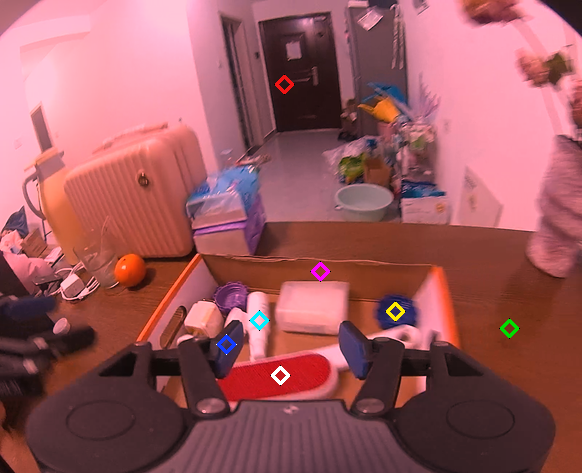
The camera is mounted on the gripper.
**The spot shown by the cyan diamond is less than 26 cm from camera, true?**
No.

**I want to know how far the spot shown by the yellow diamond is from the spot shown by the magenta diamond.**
About 10.9 cm.

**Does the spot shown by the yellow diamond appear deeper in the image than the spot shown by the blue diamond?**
Yes.

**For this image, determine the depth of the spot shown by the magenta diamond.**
About 34.1 cm.

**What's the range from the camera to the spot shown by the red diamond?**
About 379.8 cm.

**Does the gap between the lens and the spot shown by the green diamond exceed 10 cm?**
Yes.

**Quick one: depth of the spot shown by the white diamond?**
About 26.2 cm.

